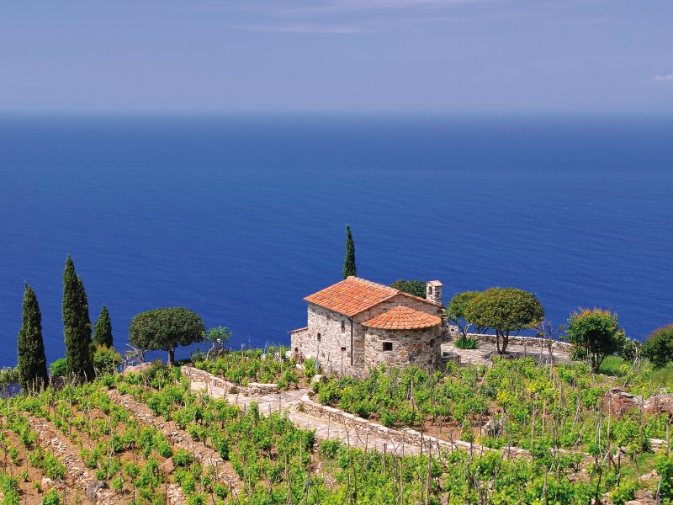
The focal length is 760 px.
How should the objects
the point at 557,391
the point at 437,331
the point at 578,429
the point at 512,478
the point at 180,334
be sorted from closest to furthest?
the point at 512,478
the point at 578,429
the point at 557,391
the point at 437,331
the point at 180,334

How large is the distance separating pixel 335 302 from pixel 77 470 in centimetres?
1555

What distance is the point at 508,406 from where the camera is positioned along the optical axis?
96.0ft

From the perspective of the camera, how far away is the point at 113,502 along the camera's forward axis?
83.6ft

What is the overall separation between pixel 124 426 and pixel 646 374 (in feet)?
80.3

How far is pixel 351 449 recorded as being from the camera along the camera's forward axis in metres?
25.5

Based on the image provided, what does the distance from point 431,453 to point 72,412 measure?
1705 centimetres

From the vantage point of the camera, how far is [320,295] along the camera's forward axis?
40219 mm

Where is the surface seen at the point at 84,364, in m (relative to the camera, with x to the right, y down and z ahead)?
(-13.83, 6.17, 41.78)

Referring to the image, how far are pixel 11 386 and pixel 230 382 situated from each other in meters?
24.3

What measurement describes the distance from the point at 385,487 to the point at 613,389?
39.1 ft

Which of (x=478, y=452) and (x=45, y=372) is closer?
(x=478, y=452)

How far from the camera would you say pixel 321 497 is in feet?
73.4

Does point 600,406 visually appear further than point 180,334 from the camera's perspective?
No

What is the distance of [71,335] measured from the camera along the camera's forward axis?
41.4m

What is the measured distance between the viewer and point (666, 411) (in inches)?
1053

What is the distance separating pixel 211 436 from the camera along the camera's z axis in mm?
28406

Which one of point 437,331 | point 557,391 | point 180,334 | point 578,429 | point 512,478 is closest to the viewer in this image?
point 512,478

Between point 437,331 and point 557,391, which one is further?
point 437,331

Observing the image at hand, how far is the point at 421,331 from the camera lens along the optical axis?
36.6 m

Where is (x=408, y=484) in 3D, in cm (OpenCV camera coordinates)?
(211, 680, 2231)

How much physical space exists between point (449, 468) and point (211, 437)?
9.89 metres

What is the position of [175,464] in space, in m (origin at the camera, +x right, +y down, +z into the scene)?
(-5.68, 7.46, 26.81)
